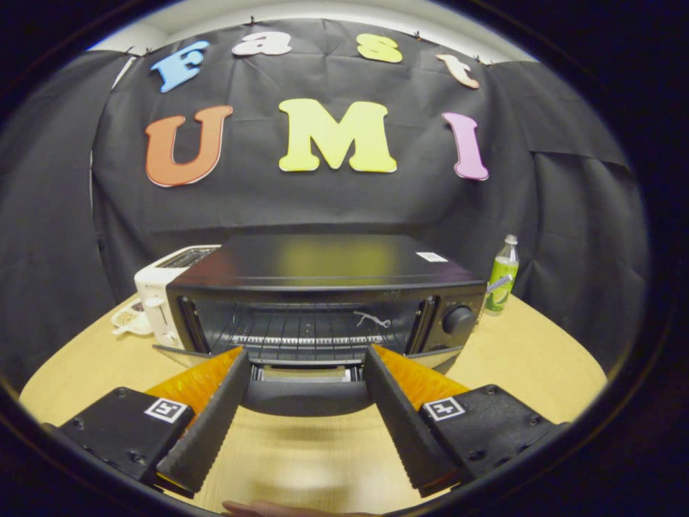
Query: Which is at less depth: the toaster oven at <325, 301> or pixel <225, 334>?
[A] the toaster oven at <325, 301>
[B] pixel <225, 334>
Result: A
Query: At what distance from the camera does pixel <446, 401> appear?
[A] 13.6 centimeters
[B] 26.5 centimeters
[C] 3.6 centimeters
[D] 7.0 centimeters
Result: D
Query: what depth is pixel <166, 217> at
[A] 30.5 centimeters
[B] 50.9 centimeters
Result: B
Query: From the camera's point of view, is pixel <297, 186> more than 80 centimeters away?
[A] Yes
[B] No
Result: B
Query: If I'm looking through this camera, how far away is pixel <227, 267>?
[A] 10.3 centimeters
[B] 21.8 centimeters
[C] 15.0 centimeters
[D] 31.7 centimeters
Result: B
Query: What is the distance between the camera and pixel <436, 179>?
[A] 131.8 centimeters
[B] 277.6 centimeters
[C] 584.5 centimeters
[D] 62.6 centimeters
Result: D
